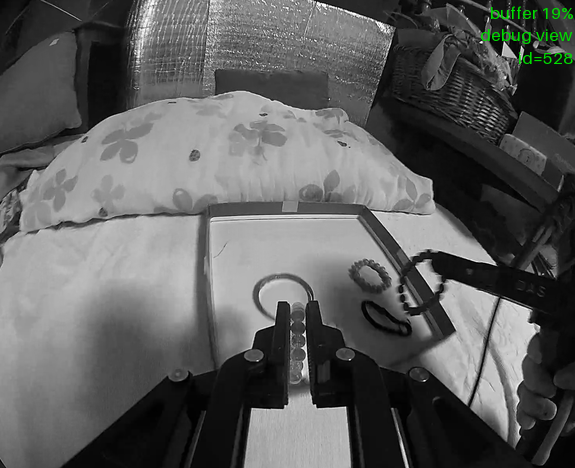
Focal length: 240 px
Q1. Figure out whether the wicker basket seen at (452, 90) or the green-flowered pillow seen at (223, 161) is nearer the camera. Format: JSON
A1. {"result": "green-flowered pillow"}

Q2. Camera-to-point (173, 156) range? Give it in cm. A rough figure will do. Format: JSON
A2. {"result_cm": 32}

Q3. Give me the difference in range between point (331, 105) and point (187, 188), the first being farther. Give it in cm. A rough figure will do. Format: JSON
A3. {"result_cm": 53}

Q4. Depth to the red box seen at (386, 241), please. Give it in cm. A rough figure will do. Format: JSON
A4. {"result_cm": 36}

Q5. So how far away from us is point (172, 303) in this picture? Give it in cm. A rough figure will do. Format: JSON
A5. {"result_cm": 23}

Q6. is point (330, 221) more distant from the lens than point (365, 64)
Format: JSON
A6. {"result": false}

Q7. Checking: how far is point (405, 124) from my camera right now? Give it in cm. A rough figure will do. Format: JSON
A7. {"result_cm": 94}

